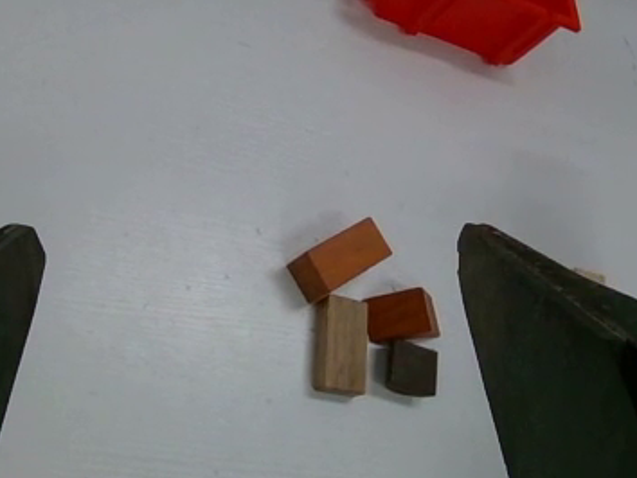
Measured against the claw, the orange-brown block @ 337,259 lies right.
The small dark brown block @ 409,362 has a depth from the camera of forty-five centimetres.
The side-to-side move that centers the gripper on the small dark brown block @ 409,362 is nine centimetres to the right.
The approach-axis offset between the TCP and the orange-brown block @ 337,259 is fifteen centimetres.
